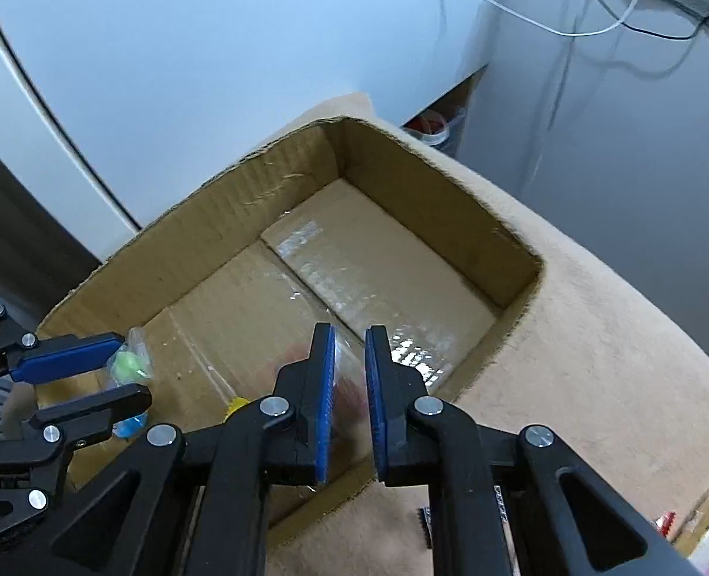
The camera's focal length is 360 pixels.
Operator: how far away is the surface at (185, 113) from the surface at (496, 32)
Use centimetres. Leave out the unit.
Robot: 55.1
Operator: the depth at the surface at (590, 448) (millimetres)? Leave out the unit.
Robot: 178
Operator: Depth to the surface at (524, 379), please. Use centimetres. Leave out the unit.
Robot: 20.0
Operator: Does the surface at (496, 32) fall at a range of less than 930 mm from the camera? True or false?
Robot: True.
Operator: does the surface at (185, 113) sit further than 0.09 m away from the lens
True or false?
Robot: True.
